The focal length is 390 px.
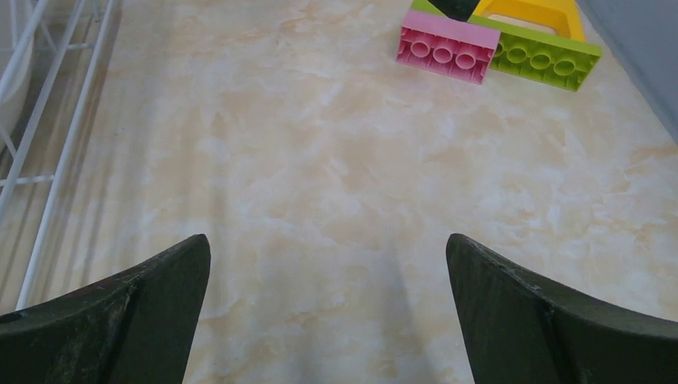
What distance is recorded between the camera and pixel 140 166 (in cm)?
24.6

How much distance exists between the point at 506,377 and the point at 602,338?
42 mm

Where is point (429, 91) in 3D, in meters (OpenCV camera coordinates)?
(0.063, -0.071, 0.276)

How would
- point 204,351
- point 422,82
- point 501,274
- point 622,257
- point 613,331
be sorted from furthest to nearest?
1. point 422,82
2. point 622,257
3. point 204,351
4. point 501,274
5. point 613,331

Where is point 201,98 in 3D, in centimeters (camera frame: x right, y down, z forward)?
(-9.6, -6.5, 27.4)

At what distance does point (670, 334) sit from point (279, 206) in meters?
0.191

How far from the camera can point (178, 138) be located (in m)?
0.256

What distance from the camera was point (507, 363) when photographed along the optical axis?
0.326 feet

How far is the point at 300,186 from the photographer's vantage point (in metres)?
0.238

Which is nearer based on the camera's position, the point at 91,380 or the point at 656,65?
the point at 91,380

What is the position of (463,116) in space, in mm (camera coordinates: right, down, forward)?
(84, -51, 264)

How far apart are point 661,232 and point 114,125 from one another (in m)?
0.344

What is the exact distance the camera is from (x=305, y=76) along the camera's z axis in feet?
0.932

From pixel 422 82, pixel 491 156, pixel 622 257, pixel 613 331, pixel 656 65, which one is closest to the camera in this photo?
pixel 613 331

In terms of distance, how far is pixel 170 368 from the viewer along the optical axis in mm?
113

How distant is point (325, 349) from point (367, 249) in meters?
0.056

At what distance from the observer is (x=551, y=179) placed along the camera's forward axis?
0.239 metres

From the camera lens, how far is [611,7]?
0.353 meters

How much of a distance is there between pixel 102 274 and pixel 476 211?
21.1 cm

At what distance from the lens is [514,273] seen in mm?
104

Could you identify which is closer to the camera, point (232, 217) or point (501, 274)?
point (501, 274)

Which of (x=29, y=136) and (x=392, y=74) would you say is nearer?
(x=29, y=136)

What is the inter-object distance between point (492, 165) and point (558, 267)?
0.070m
